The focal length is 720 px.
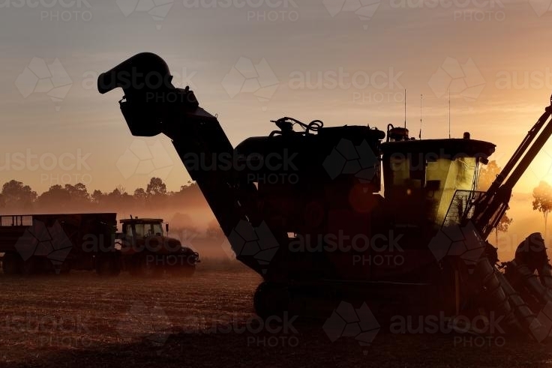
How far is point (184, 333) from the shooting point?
54.1ft

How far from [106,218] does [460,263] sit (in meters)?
23.3

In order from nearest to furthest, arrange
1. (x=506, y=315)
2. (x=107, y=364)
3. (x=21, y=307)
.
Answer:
(x=107, y=364), (x=506, y=315), (x=21, y=307)

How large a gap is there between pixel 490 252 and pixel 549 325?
8.83ft

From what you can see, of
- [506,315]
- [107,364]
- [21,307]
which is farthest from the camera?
[21,307]

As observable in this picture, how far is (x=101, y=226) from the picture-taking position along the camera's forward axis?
35119 millimetres

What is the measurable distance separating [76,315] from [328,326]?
290 inches

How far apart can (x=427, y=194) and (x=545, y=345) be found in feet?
13.6

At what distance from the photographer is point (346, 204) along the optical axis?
1674 centimetres

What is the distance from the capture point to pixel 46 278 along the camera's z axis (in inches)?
1345

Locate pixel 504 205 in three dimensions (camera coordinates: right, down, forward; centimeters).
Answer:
(534, 51, 1660)

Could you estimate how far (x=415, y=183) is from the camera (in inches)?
652

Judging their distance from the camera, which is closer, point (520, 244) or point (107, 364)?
point (107, 364)

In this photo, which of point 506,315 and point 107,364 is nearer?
point 107,364

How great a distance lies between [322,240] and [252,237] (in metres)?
1.83

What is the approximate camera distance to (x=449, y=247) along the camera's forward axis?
15.8 metres

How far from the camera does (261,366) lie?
12693 mm

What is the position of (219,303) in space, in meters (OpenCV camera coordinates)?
(-1.76, 3.72, 22.35)

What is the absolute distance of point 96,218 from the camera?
3536 centimetres

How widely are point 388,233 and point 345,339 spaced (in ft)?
8.54

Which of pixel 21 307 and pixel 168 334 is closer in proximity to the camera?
pixel 168 334

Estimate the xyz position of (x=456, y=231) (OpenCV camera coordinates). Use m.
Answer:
(4.04, 1.06, 15.92)

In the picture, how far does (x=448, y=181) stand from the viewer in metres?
16.4
